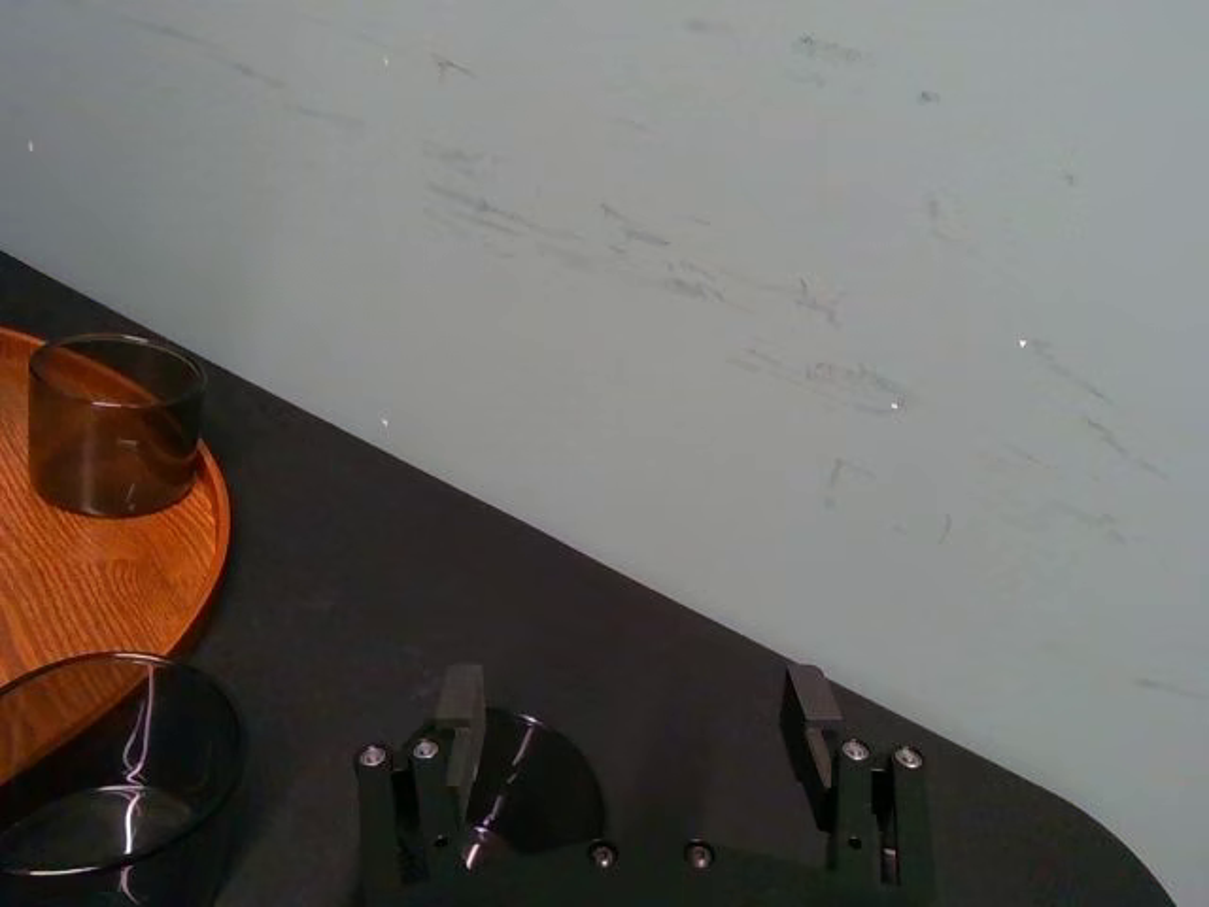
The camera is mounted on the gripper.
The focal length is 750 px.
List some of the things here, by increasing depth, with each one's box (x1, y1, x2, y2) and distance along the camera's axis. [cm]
1. dark glass: [0, 654, 244, 907]; 23.1 cm
2. dark glass: [463, 709, 606, 869]; 24.8 cm
3. round wooden tray: [0, 329, 230, 686]; 29.1 cm
4. brown glass cup: [28, 334, 206, 516]; 30.6 cm

